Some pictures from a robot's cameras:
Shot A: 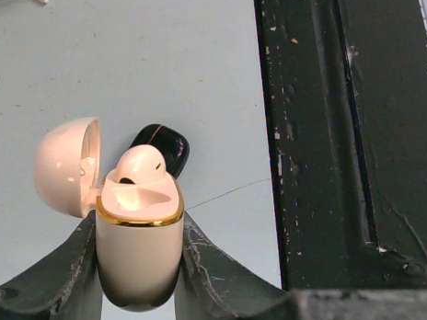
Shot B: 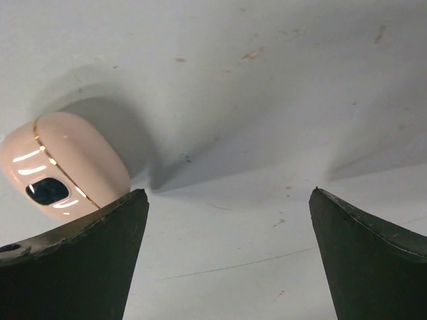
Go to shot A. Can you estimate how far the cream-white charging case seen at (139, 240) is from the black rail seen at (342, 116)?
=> Somewhere around 26.0 cm.
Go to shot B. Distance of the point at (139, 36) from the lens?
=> 11.7 cm from the camera.
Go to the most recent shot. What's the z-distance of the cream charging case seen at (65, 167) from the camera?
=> The depth is 11.9 cm.
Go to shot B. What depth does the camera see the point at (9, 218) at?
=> Roughly 16.6 cm.
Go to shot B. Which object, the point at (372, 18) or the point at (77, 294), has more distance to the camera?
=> The farther one is the point at (372, 18).
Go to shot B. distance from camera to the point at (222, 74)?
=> Somewhere near 12.5 cm.
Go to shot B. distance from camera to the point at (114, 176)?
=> It's roughly 13.0 cm from the lens.
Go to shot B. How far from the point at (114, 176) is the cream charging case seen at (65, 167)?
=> Best guess: 2.0 cm.
